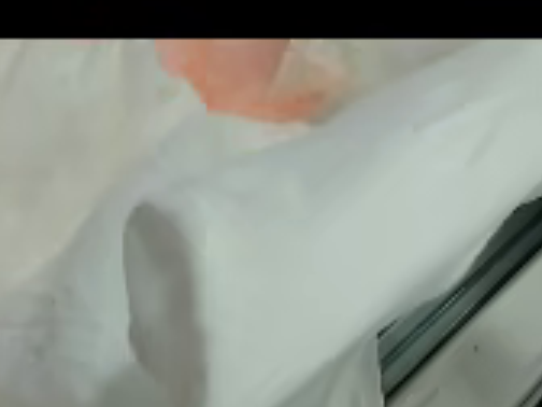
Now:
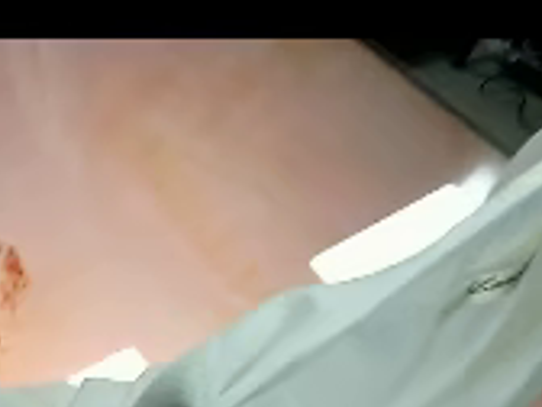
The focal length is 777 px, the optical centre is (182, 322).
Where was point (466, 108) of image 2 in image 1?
out of view
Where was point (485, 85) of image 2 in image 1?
out of view
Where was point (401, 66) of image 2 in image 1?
out of view
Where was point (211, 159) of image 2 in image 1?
out of view
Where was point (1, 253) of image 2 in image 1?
out of view
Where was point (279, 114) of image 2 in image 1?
out of view
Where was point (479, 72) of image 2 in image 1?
out of view
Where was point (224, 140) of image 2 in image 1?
out of view
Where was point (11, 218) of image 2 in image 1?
out of view
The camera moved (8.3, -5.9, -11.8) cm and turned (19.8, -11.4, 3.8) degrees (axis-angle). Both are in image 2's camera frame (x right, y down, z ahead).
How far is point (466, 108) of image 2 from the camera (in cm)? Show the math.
Match in image 1: out of view, so can't triangulate
Estimated depth ≈ 102.3 cm
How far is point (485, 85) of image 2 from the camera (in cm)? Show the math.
Match in image 1: out of view, so can't triangulate
Estimated depth ≈ 106.4 cm
